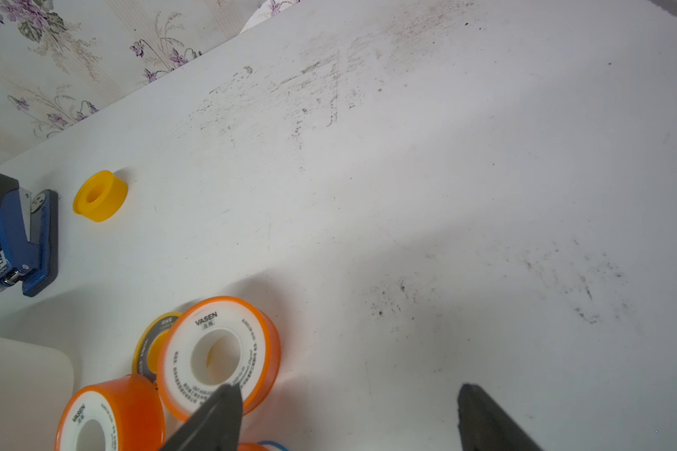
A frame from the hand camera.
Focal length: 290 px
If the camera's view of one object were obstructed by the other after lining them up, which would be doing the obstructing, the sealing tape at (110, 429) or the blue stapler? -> The sealing tape
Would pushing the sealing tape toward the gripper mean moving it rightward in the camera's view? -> Yes
